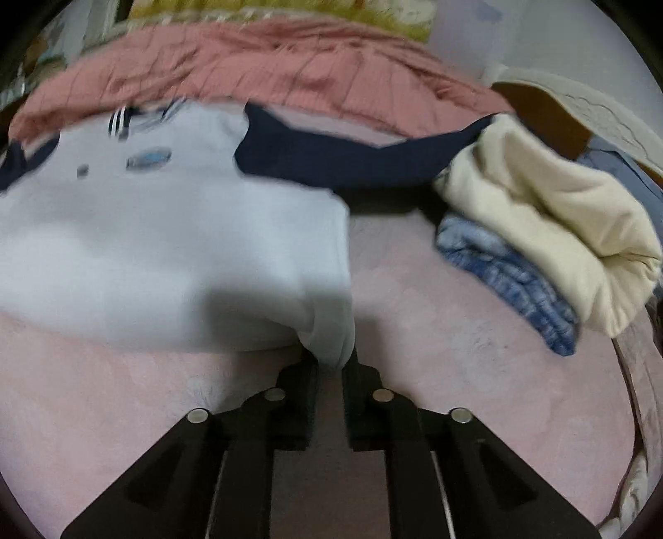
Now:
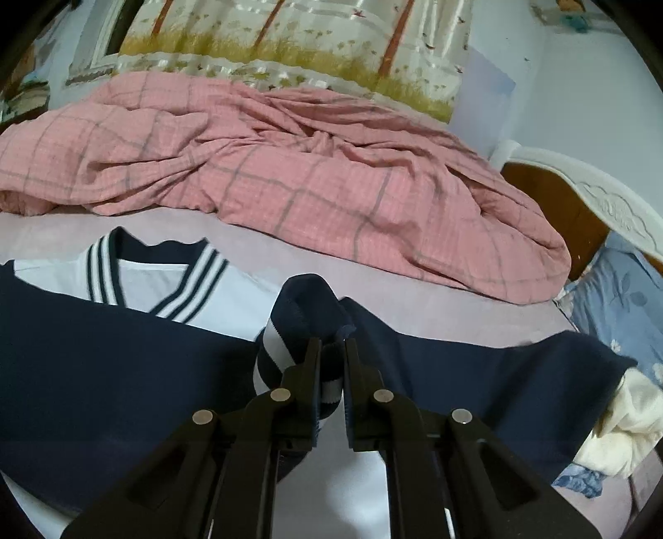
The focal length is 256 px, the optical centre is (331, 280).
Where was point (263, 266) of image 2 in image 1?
[216, 108]
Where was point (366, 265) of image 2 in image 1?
[293, 105]
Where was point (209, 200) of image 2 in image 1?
[194, 88]
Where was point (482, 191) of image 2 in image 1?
[433, 78]
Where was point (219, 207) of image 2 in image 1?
[200, 91]
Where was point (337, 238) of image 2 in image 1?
[273, 93]
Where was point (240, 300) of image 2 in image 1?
[193, 114]
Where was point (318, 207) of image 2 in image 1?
[260, 77]
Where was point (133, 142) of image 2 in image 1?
[145, 64]
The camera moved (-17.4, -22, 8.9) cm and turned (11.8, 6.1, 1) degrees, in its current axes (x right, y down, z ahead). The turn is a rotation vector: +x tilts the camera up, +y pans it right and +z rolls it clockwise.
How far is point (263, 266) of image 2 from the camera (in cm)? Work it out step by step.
Same point in image 1: (216, 108)
Lens distortion: too large to triangulate
Estimated depth ≈ 30.3 cm
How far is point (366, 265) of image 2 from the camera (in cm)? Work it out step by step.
Same point in image 1: (293, 105)
Lens distortion: too large to triangulate
Estimated depth ≈ 37.0 cm
